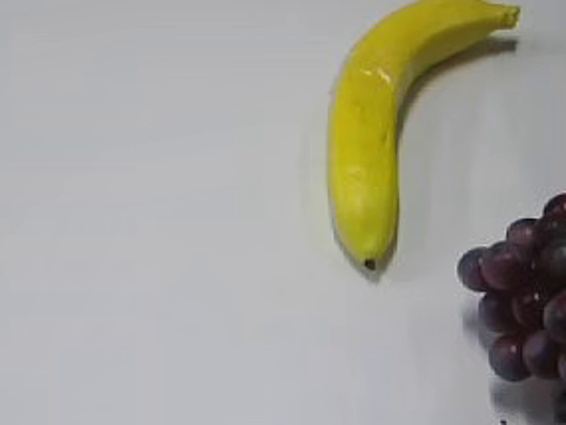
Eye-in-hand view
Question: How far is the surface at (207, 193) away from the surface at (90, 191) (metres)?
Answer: The Euclidean distance from the surface at (207, 193) to the surface at (90, 191) measures 0.057 metres.

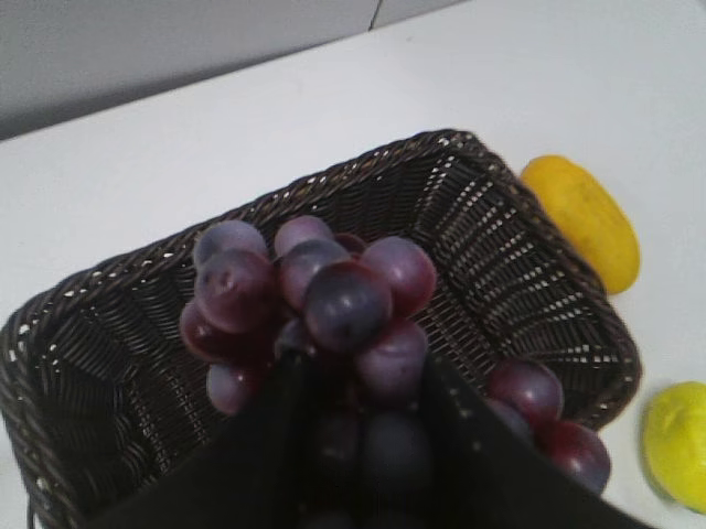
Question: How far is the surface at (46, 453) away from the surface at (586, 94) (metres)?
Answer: The Euclidean distance from the surface at (46, 453) to the surface at (586, 94) measures 0.536 metres.

